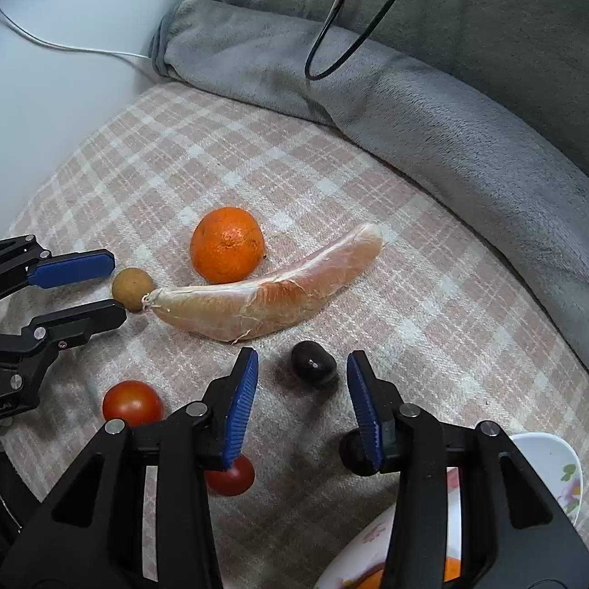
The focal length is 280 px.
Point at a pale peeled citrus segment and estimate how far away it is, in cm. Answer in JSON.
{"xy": [246, 309], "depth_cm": 11.6}
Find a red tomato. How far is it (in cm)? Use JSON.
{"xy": [132, 401], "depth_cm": 10.7}
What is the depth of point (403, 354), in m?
0.14
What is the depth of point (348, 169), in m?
0.17
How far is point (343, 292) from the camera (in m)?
0.15
